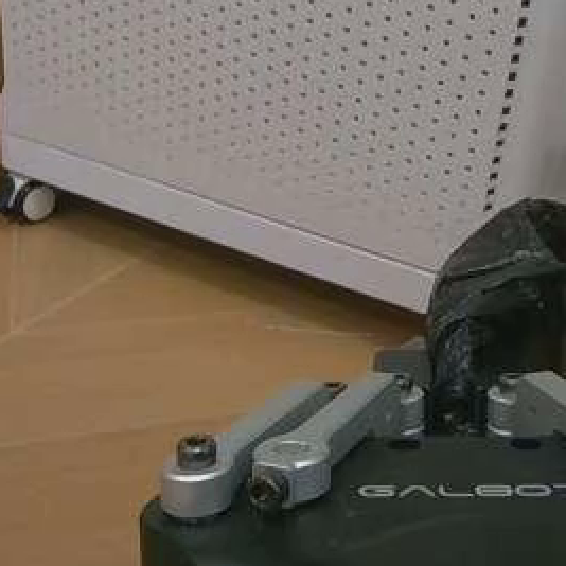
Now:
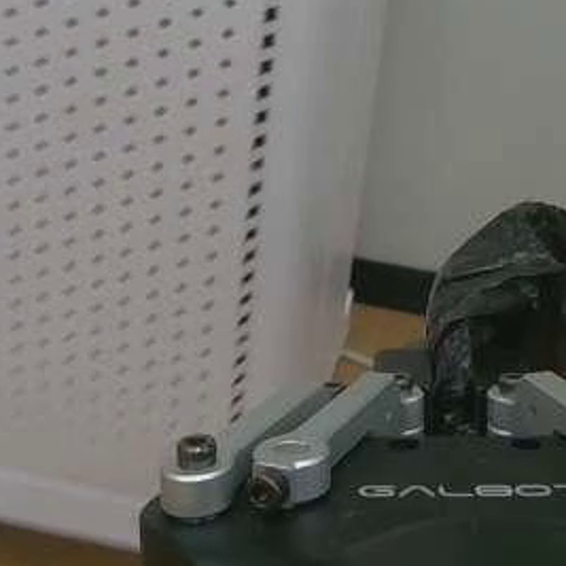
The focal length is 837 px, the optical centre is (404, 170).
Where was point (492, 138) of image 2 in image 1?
out of view
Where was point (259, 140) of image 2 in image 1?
out of view
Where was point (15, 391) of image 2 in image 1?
[328, 174]
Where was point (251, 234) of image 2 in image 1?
[514, 60]
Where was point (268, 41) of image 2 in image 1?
out of view
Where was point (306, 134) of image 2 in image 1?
out of view
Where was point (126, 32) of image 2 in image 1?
out of view
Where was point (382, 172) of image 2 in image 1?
out of view
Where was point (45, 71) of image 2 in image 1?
out of view
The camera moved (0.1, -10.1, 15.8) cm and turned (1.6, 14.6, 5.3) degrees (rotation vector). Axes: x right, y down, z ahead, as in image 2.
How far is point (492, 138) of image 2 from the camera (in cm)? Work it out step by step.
In image 1: out of view, so can't triangulate
Estimated depth ≈ 93.2 cm
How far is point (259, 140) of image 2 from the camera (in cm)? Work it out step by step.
In image 1: out of view, so can't triangulate
Estimated depth ≈ 46.3 cm
